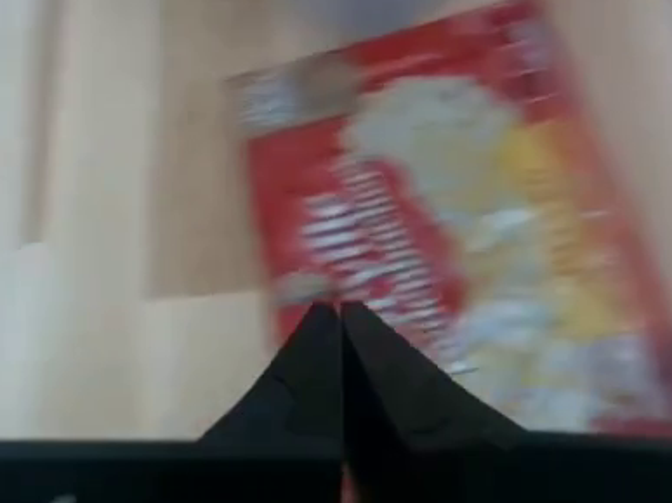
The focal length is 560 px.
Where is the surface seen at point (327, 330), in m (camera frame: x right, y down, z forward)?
(-0.002, 0.012, 0.090)

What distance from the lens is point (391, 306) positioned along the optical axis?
15.6 cm

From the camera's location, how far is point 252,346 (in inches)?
7.25

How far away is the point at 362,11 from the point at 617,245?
0.117 metres

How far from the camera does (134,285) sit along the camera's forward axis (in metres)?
0.201

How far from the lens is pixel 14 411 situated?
7.43 inches

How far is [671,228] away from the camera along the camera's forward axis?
17.9 centimetres

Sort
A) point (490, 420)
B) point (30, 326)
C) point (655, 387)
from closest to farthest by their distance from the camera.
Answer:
point (490, 420) → point (655, 387) → point (30, 326)

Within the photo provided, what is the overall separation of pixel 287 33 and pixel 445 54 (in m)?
0.080

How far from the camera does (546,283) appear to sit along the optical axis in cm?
15.3

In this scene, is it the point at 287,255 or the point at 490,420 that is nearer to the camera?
the point at 490,420

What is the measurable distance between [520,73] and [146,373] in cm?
15.5

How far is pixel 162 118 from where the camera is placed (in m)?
0.229

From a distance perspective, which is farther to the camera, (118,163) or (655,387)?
(118,163)

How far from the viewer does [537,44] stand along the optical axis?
181mm

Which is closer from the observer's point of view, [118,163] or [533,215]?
[533,215]

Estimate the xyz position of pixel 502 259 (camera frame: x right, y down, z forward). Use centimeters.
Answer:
(4.4, 0.2, 15.6)

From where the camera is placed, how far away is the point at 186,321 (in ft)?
0.629

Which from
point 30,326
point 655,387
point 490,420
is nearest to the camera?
point 490,420

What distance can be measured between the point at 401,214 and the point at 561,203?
43 mm

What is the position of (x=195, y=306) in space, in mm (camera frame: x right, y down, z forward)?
(-50, 19, 194)

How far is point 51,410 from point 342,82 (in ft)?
0.493

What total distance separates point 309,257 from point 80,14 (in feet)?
0.636
